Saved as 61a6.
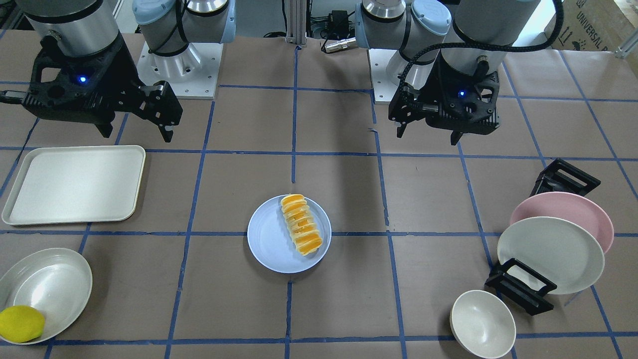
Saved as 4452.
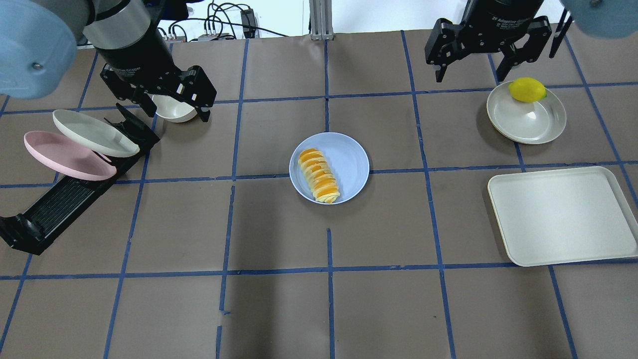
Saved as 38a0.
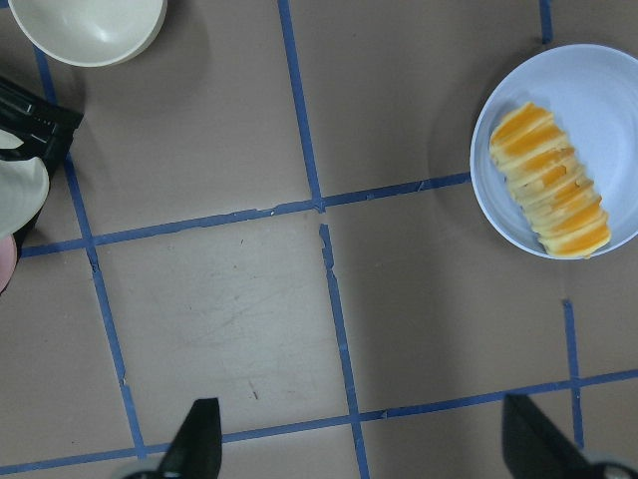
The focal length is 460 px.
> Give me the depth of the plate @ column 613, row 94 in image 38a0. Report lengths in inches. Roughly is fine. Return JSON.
{"result_in": 18}
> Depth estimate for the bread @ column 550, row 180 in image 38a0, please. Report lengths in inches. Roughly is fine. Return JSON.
{"result_in": 16}
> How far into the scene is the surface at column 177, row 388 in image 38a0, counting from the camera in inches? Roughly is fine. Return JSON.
{"result_in": 20}
